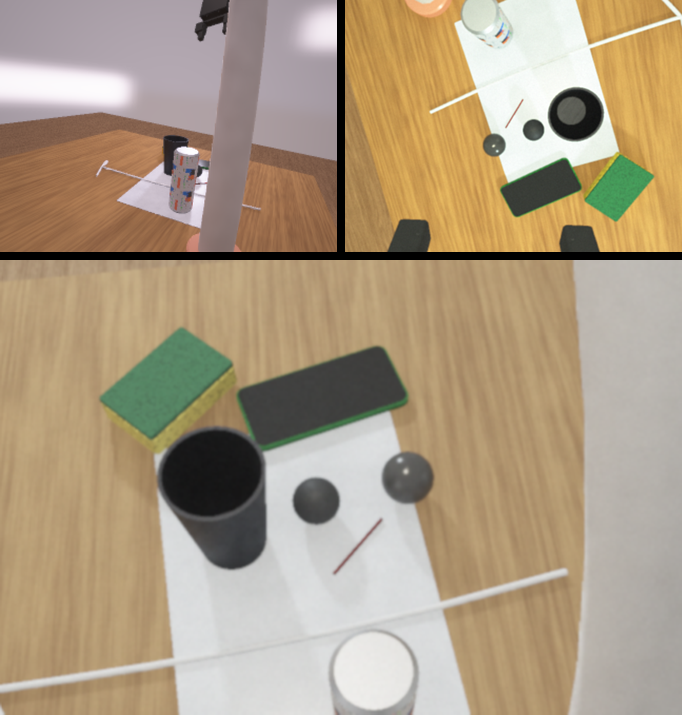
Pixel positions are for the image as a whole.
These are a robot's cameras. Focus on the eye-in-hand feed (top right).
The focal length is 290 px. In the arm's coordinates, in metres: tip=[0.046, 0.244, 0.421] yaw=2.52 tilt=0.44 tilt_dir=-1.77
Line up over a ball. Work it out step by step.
Ball: pixel (533, 130)
Spot straight below the gripper: (538, 133)
Error right in the picture ≈ -0.008 m
Error up in the picture ≈ 0.005 m
Picture right, in the arm's axes = (cos(yaw), sin(yaw)) = (cos(2.52), sin(2.52)) = (-0.813, 0.582)
Picture up, in the arm's axes = (-sin(yaw), cos(yaw)) = (-0.582, -0.813)
Move = error right × picture right + error up × picture up = -0.008 × (-0.813, 0.582) + 0.005 × (-0.582, -0.813) = (0.004, -0.009) m
Goal = tip + move = (0.046, 0.244) + (0.004, -0.009) = (0.050, 0.235) m
Distance to move = √(0.004² + (-0.009)²) = 0.010 m
Lined up already (within 0.02 m)? 0.010 < 0.02, so yes
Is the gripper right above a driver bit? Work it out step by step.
Driver bit: pixel (514, 113)
Spot straight below the gripper: (538, 133)
Error right in the picture ≈ -0.048 m
Error up in the picture ≈ 0.029 m
Picture right, in the arm's axes = (cos(yaw), sin(yaw)) = (cos(2.52), sin(2.52)) = (-0.813, 0.582)
Picture up, in the arm's axes = (-sin(yaw), cos(yaw)) = (-0.582, -0.813)
Move = error right × picture right + error up × picture up = -0.048 × (-0.813, 0.582) + 0.029 × (-0.582, -0.813) = (0.022, -0.052) m
Goal = tip + move = (0.046, 0.244) + (0.022, -0.052) = (0.068, 0.192) m
Distance to move = √(0.022² + (-0.052)²) = 0.056 m
Lined up (within 0.02 m)? 0.056 ≥ 0.02, so no
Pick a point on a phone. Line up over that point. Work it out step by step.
Phone: pixel (541, 187)
Spot straight below the gripper: (538, 133)
Error right in the picture ≈ 0.009 m
Error up in the picture ≈ -0.104 m
Picture right, in the arm's axes = (cos(yaw), sin(yaw)) = (cos(2.52), sin(2.52)) = (-0.813, 0.582)
Picture up, in the arm's axes = (-sin(yaw), cos(yaw)) = (-0.582, -0.813)
Move = error right × picture right + error up × picture up = 0.009 × (-0.813, 0.582) + (-0.104) × (-0.582, -0.813) = (0.053, 0.090) m
Goal = tip + move = (0.046, 0.244) + (0.053, 0.090) = (0.099, 0.334) m
Distance to move = √(0.053² + 0.090²) = 0.104 m
Lined up already (within 0.02 m)? 0.104 ≥ 0.02, so no
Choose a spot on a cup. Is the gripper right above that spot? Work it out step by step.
Cup: pixel (575, 113)
Spot straight below the gripper: (538, 133)
Error right in the picture ≈ 0.059 m
Error up in the picture ≈ 0.034 m
Picture right, in the arm's axes = (cos(yaw), sin(yaw)) = (cos(2.52), sin(2.52)) = (-0.813, 0.582)
Picture up, in the arm's axes = (-sin(yaw), cos(yaw)) = (-0.582, -0.813)
Move = error right × picture right + error up × picture up = 0.059 × (-0.813, 0.582) + 0.034 × (-0.582, -0.813) = (-0.068, 0.007) m
Goal = tip + move = (0.046, 0.244) + (-0.068, 0.007) = (-0.022, 0.251) m
Distance to move = √((-0.068)² + 0.007²) = 0.068 m
Lined up (within 0.02 m)? 0.068 ≥ 0.02, so no
